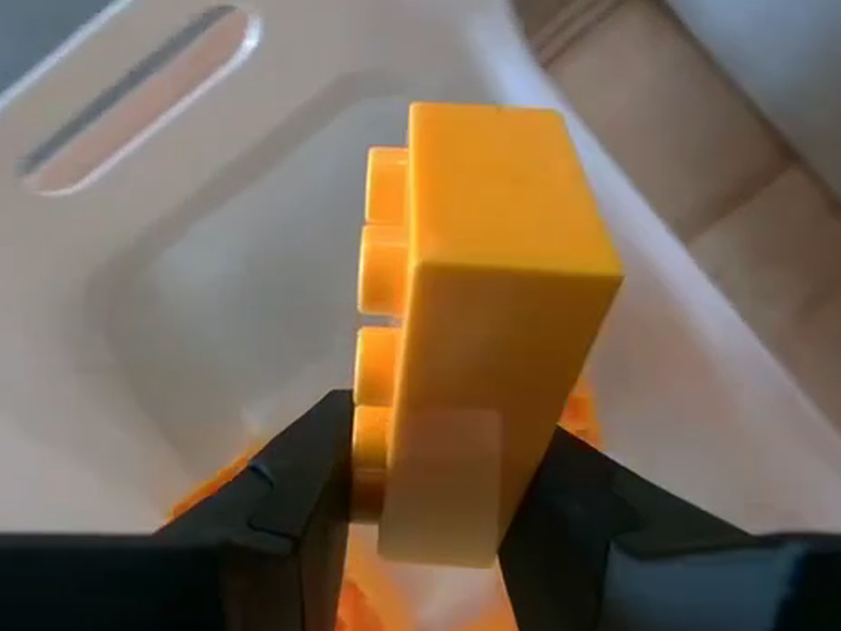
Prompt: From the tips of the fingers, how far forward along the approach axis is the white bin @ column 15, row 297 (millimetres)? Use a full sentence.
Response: The white bin @ column 15, row 297 lies ahead of the gripper tips, along the gripper axis, by 40 millimetres.

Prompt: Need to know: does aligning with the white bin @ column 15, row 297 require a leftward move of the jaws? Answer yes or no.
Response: Yes.

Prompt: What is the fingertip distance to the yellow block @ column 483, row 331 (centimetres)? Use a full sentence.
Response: The distance separating the yellow block @ column 483, row 331 from the fingertips is 5.0 centimetres.

